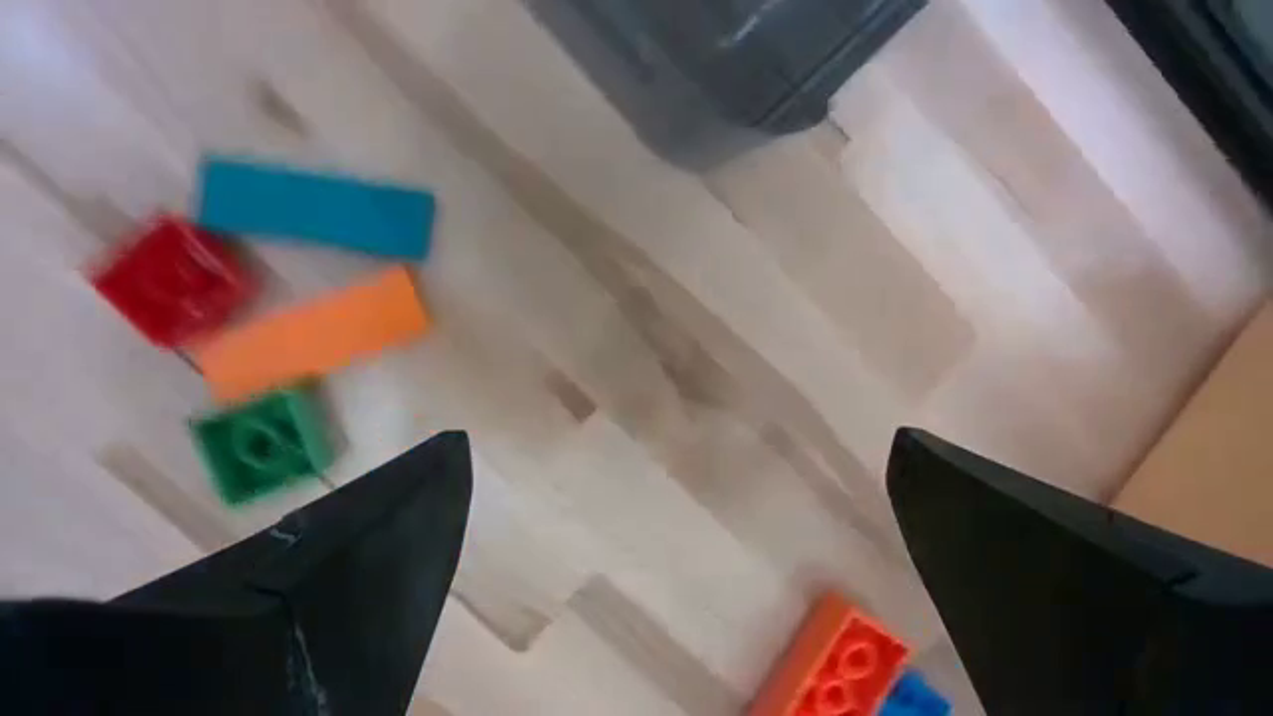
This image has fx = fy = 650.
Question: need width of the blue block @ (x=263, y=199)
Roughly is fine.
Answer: about 2cm

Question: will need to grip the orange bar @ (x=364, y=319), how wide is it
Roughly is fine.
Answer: about 2cm

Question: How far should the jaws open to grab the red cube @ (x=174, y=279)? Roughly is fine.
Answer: about 3cm

